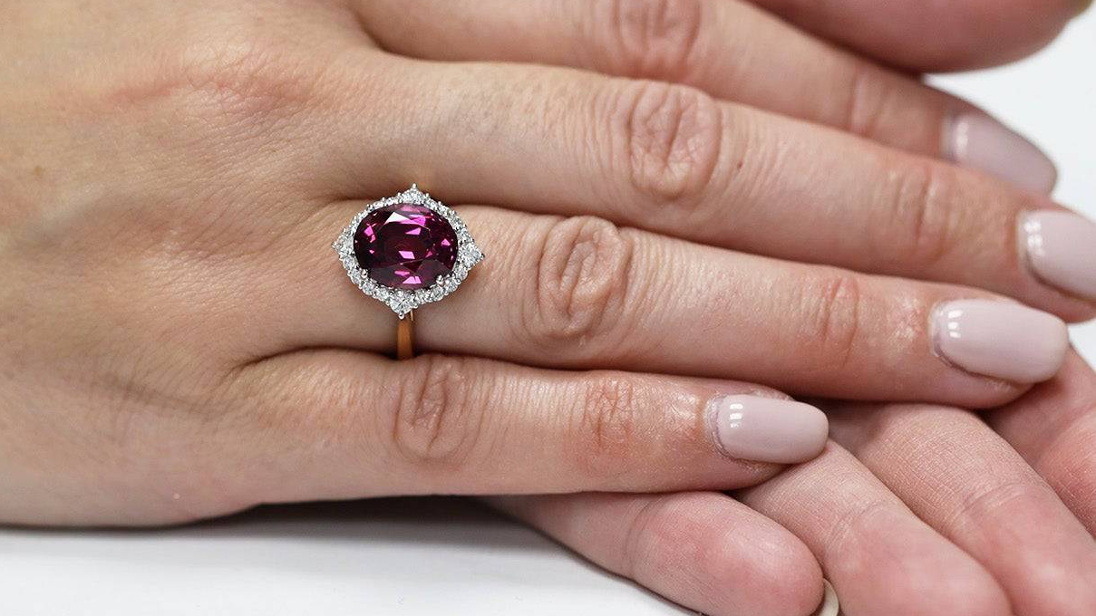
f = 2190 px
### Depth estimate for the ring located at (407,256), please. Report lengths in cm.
roughly 24.5 centimeters

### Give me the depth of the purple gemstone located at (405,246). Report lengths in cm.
roughly 24.5 centimeters

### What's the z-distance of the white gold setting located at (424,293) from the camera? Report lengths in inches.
roughly 9.7 inches

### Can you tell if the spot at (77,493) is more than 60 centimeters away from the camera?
no

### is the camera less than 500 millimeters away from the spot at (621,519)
yes

